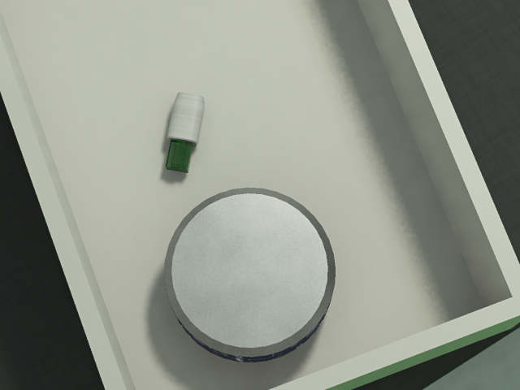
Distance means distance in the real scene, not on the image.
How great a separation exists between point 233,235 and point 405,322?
102mm

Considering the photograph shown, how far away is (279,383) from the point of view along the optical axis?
0.725 m

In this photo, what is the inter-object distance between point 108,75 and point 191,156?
0.064 m

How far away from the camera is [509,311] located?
660 millimetres

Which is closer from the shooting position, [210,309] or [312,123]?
[210,309]

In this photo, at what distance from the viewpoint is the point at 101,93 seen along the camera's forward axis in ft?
2.488

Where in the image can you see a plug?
(184,130)

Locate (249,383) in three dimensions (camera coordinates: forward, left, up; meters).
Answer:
(0.725, 0.005, -0.096)

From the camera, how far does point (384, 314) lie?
2.402 ft

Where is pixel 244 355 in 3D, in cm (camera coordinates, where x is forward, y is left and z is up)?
(69.6, 0.7, -7.8)

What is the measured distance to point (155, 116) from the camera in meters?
0.756

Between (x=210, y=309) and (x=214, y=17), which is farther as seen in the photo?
(x=214, y=17)

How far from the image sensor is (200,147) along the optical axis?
752 mm

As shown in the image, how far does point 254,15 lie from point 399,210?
0.131m

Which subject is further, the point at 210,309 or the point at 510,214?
the point at 510,214

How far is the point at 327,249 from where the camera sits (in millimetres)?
706

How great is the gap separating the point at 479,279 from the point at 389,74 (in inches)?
4.74

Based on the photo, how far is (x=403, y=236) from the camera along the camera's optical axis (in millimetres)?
741
